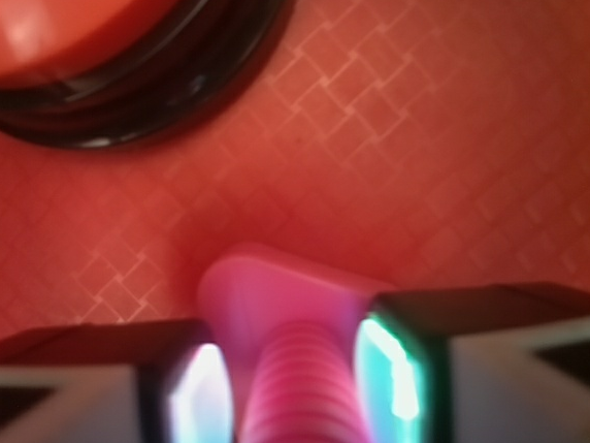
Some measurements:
Under 3 cm from the camera, the spot at pixel (560, 203)? -> no
What's the distance between the spot at pixel (329, 227) and the spot at pixel (574, 80)? -> 6.4 cm
Along the viewing direction, how far away is the spot at pixel (523, 10)? -> 6.9 cm
What distance separates the spot at pixel (15, 126) from the camera? -> 6.2 cm
